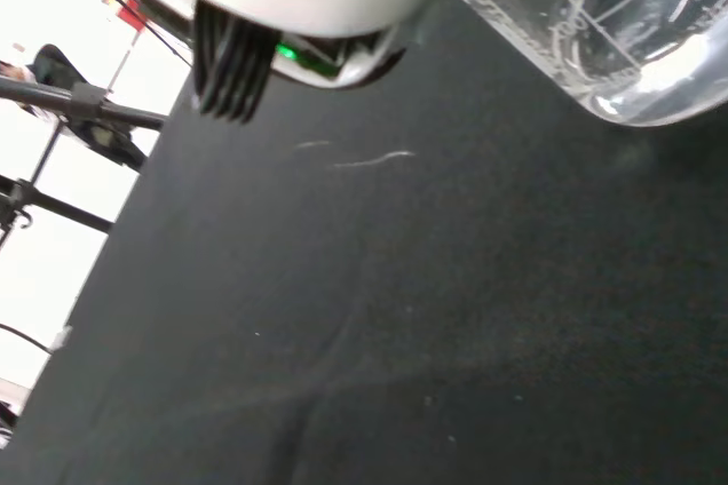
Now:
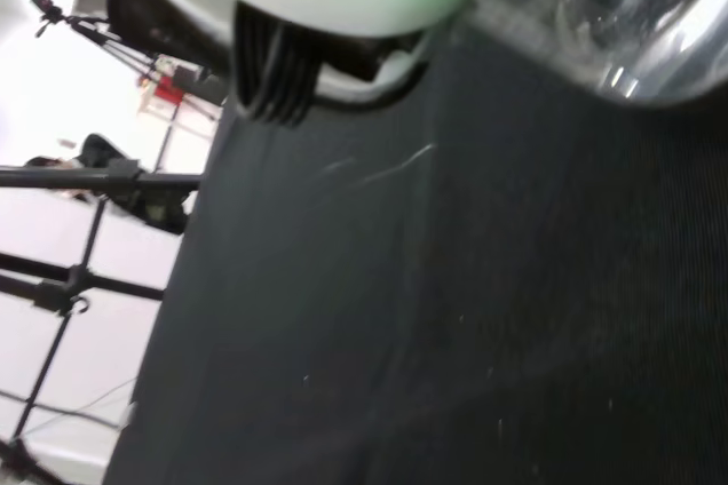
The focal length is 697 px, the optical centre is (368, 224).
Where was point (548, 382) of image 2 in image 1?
[473, 374]
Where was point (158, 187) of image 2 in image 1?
[120, 118]
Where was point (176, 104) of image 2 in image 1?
[138, 30]
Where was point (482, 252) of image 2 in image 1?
[436, 255]
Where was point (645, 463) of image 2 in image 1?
[536, 448]
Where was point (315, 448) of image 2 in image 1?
[257, 398]
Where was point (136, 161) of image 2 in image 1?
[104, 91]
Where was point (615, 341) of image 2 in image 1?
[531, 350]
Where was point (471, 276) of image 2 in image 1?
[422, 274]
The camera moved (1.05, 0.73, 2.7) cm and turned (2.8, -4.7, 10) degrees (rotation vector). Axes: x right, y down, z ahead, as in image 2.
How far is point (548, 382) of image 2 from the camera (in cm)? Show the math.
In image 1: (473, 374)
Lens distortion: small
Without the rotation = (473, 374) rotated by (-2.8, 4.7, -10) degrees = (562, 387)
Parallax in x = 562 − 548 = 14 px
Pixels from centre = 562 − 368 = 194 px
Depth = (focal length × move right − pixels from centre × move ahead) / parallax = (697 × 1.05 − 194 × 2.7) / 14 = (731.85 − 523.8) / 14 = 208.05 / 14 = 14.9 cm
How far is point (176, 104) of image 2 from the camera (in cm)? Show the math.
In image 1: (138, 30)
Lens distortion: small
Without the rotation = (138, 30) rotated by (-2.8, 4.7, -10) degrees = (176, 107)
Parallax in y = 107 − 104 = 3 px, too small to triangulate
Depth by eye ≈ 564.6 cm
